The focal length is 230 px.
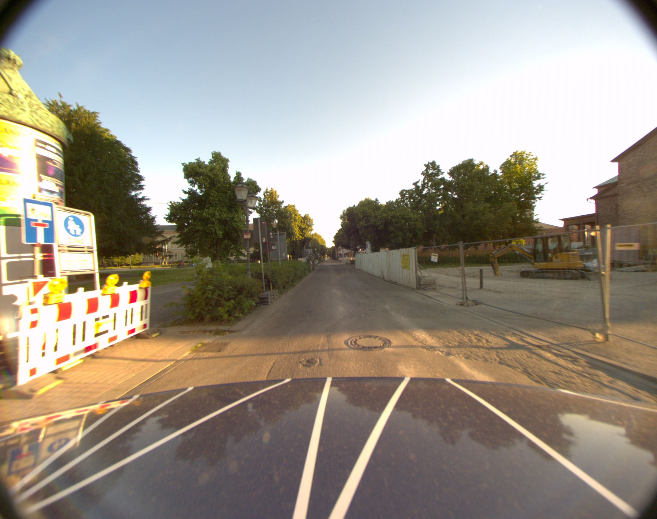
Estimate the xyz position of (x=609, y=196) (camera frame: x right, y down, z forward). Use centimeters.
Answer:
(5277, -1241, 4347)

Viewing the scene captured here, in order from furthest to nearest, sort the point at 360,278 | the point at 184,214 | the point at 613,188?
1. the point at 613,188
2. the point at 184,214
3. the point at 360,278

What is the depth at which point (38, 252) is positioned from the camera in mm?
3362

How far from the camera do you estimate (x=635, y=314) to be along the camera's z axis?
554 centimetres

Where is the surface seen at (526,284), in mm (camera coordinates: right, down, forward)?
(9914, 1112, 11654)

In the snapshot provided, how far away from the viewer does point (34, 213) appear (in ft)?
11.0

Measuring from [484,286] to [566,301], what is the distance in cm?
418

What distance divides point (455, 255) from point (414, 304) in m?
30.1

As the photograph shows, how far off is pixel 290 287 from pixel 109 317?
30.3 ft

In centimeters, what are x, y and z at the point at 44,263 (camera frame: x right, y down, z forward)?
(-487, 2, 394)

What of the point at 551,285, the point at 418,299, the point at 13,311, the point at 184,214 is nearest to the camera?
the point at 13,311

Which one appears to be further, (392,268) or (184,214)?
(184,214)

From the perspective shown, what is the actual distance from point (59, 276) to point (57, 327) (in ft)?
6.70

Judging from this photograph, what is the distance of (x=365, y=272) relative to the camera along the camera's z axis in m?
25.2

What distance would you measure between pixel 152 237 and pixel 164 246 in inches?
94.5

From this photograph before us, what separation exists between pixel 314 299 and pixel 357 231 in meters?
27.8

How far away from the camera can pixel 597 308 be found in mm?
6262

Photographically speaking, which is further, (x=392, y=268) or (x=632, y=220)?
(x=632, y=220)

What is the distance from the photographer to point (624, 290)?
931cm

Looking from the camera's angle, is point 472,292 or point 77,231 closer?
point 77,231

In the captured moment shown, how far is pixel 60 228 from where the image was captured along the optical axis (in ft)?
12.8

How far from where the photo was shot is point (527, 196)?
46.3 metres

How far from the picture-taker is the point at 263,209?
45530 mm
